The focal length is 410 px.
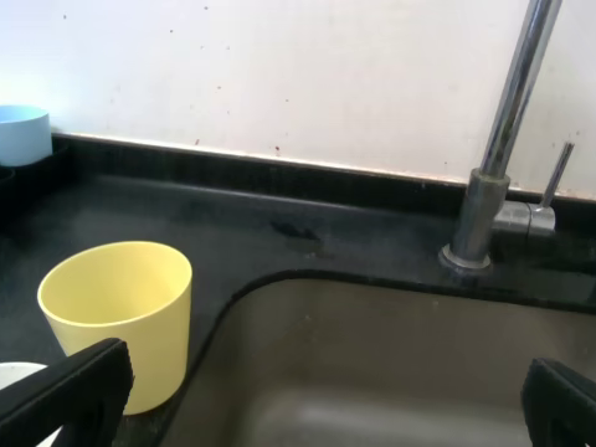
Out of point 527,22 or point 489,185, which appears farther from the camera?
point 489,185

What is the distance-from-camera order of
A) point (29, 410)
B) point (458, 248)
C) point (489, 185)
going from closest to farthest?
point (29, 410)
point (489, 185)
point (458, 248)

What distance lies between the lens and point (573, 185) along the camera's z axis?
0.464m

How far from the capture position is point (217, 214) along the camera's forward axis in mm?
470

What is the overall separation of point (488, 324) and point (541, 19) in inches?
10.71

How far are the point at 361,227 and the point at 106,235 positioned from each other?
268 mm

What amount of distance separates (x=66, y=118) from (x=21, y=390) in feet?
1.760

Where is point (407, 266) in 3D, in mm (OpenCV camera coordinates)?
(110, 43, 399)

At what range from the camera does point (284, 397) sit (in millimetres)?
448

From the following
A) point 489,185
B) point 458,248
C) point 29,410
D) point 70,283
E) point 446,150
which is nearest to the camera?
point 29,410

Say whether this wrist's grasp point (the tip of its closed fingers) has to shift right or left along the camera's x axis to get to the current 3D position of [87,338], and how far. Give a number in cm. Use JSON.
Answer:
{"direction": "left", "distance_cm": 11.0}

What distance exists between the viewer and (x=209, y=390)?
309 mm

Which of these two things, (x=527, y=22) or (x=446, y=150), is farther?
(x=446, y=150)

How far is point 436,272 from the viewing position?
39.3cm

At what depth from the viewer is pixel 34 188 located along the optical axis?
459mm

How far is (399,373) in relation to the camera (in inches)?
16.89

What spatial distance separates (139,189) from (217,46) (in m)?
0.193

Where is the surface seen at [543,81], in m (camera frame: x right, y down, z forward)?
(0.265, -0.154, 0.421)

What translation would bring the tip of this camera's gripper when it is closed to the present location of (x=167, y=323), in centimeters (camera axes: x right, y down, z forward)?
(-7.9, 1.9, 13.0)

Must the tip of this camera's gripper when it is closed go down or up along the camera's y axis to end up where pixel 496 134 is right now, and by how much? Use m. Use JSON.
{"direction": "up", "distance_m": 0.116}

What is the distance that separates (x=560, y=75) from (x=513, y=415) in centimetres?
37.6

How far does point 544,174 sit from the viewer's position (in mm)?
464

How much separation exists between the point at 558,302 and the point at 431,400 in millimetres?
175

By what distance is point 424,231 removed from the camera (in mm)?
462

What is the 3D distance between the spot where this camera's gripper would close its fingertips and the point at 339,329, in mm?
326

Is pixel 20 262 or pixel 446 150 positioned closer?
pixel 20 262

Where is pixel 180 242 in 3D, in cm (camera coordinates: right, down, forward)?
(-11.7, 1.9, 41.7)
